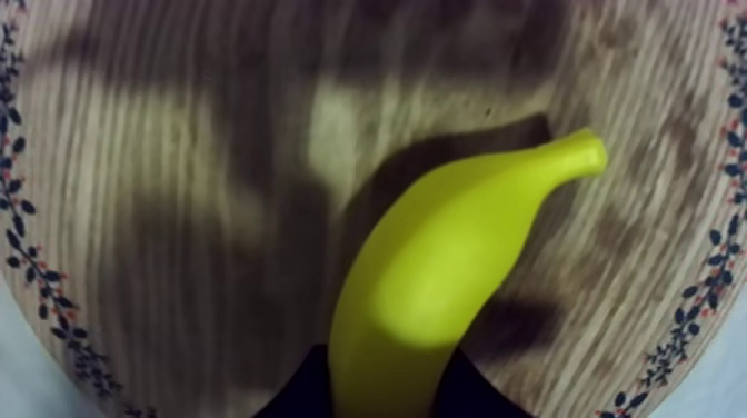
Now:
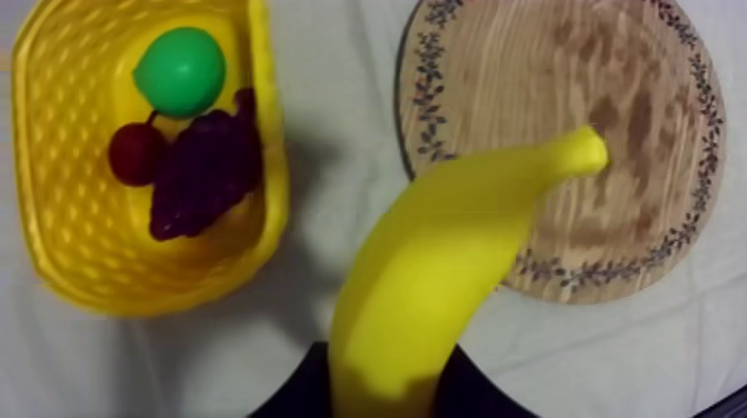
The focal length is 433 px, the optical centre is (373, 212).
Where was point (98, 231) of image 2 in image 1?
out of view
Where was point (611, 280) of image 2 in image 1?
out of view
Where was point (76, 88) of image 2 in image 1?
out of view
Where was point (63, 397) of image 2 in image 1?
out of view
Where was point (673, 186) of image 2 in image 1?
[600, 345]
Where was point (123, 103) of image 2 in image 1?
out of view
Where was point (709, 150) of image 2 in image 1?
[719, 262]
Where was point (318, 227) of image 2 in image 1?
out of view
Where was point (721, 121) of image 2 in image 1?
out of view
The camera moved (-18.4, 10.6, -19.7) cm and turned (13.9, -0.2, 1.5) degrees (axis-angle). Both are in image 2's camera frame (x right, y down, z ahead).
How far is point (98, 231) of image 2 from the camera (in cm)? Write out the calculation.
Match in image 1: out of view, so can't triangulate
Depth ≈ 28.4 cm
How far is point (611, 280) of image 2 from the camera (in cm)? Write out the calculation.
Match in image 1: out of view, so can't triangulate
Depth ≈ 32.4 cm
